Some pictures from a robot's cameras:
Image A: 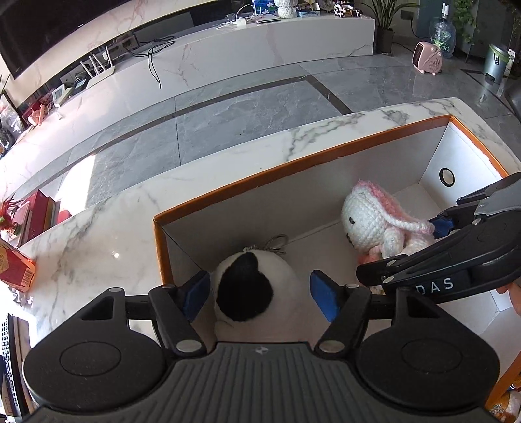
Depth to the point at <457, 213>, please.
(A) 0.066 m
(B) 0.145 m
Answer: (B) 0.145 m
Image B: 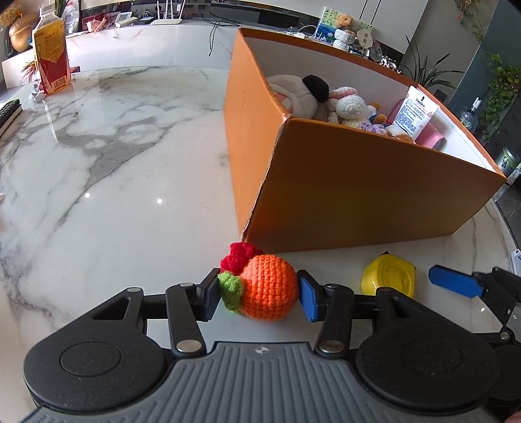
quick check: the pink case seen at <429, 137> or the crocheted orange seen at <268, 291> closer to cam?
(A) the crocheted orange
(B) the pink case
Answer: (A) the crocheted orange
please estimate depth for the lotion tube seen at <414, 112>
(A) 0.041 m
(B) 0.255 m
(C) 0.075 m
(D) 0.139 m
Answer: (B) 0.255 m
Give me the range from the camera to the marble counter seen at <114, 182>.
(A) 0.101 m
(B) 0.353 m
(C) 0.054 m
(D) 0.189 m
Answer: (D) 0.189 m
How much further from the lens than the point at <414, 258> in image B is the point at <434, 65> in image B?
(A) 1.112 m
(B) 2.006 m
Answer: (A) 1.112 m
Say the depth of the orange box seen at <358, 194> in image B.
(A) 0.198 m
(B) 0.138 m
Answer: (B) 0.138 m
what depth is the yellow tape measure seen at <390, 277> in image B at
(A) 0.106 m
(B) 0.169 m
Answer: (B) 0.169 m
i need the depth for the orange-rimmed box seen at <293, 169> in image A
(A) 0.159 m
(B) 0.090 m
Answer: (A) 0.159 m
